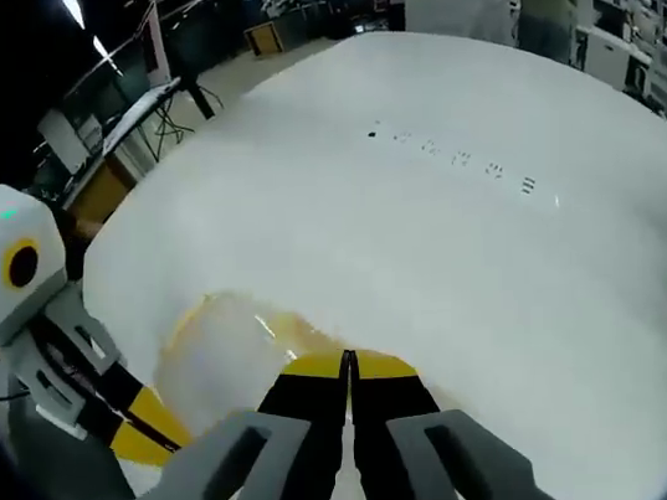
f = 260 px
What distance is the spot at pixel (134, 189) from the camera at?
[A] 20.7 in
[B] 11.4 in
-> [A]
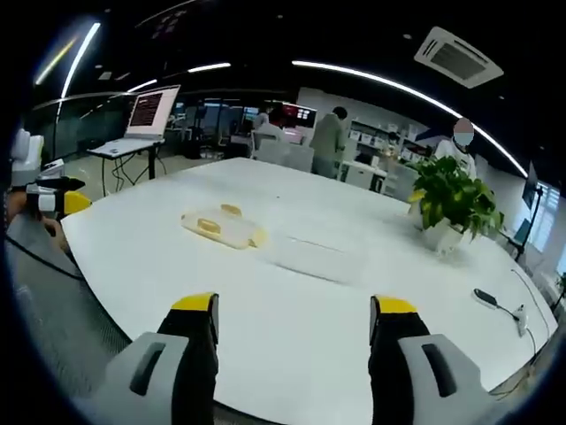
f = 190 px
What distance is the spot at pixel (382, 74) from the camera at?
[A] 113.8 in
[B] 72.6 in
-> [A]
